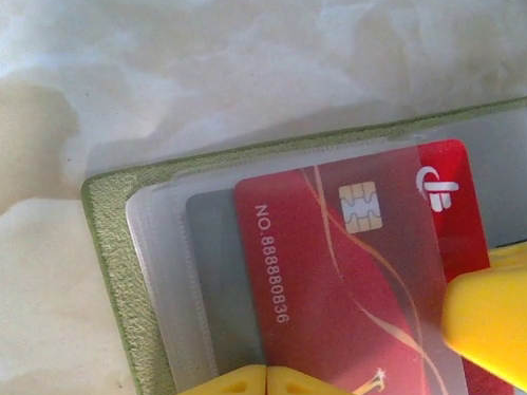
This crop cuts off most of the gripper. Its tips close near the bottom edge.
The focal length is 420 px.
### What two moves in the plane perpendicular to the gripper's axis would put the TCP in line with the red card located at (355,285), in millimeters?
right 19 millimeters; up 23 millimeters

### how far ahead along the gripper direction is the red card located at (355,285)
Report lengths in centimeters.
0.7 centimeters

